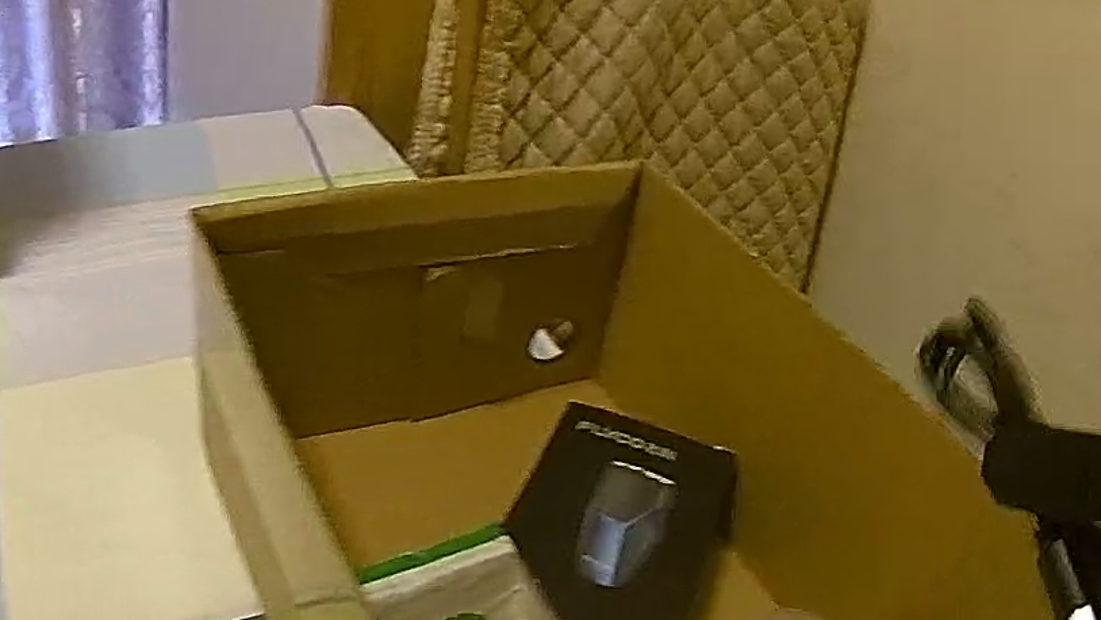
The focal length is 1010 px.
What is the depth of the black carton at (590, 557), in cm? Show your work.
Physical span ≈ 8.0 cm
Opposite edges: (506, 528), (702, 597)
Span in pixels = sqrt((702 - 506)^2 + (597 - 528)^2) = 208 px
Depth = focal length * physical span / span in pixels = 1010 * 8.0 / 208 = 38.8 cm
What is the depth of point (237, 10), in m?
0.993
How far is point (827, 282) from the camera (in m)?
0.983
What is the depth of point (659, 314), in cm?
47.3
